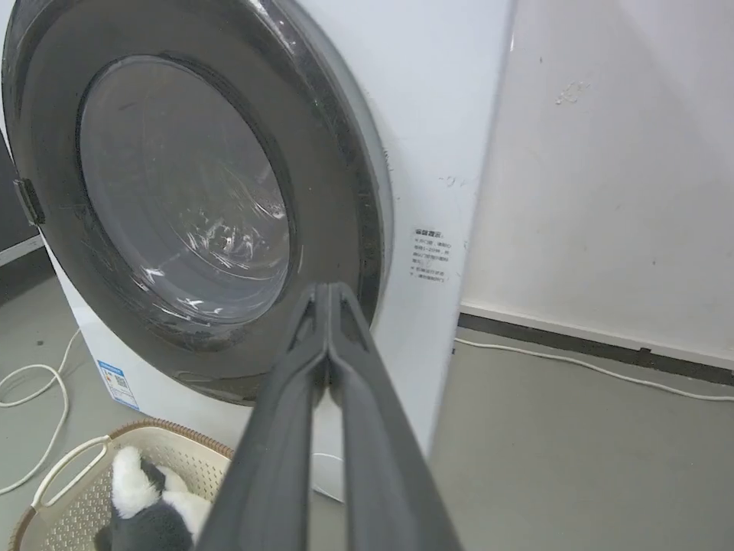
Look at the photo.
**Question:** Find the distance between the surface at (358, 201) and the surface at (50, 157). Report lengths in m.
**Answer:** 0.408 m

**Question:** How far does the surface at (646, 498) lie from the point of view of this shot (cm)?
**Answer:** 64.4 cm

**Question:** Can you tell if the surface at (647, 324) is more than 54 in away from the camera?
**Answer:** no

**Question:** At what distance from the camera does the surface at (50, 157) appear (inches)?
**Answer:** 15.9 in

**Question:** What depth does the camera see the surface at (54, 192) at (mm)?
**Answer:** 427 mm

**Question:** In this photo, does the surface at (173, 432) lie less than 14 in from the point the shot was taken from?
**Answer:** no

